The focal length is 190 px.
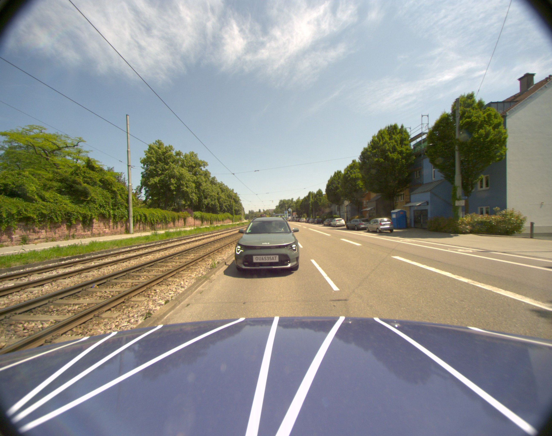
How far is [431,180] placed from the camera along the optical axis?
70.0ft

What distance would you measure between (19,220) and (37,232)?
118 centimetres

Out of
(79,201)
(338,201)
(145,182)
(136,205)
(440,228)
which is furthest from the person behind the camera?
(338,201)

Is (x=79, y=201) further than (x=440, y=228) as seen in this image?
No

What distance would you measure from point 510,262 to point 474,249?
352 centimetres

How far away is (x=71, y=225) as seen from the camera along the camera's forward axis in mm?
13646

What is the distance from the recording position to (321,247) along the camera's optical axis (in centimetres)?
1056

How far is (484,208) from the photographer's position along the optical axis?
16.9 metres

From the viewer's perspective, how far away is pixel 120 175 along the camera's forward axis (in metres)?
31.1

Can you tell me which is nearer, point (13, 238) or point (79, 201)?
point (13, 238)

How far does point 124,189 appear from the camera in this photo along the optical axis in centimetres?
1848

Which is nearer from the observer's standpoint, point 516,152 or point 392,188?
point 516,152

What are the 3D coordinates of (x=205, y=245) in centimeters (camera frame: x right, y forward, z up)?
(-443, 1206, -155)

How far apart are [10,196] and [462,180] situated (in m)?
30.4

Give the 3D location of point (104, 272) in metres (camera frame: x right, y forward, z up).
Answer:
(-5.88, 6.62, -1.80)

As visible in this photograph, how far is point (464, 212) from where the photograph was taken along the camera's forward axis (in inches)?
743

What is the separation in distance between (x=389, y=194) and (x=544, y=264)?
71.5 feet

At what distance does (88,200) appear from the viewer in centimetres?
1475

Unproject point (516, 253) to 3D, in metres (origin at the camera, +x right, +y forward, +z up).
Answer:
(10.65, 8.61, -1.48)

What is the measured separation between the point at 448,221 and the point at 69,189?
29918mm

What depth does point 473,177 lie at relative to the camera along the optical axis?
1517cm

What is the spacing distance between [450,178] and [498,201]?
3.74 meters

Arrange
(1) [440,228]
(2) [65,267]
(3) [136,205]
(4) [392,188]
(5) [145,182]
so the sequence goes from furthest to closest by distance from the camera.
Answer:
1. (5) [145,182]
2. (4) [392,188]
3. (3) [136,205]
4. (1) [440,228]
5. (2) [65,267]
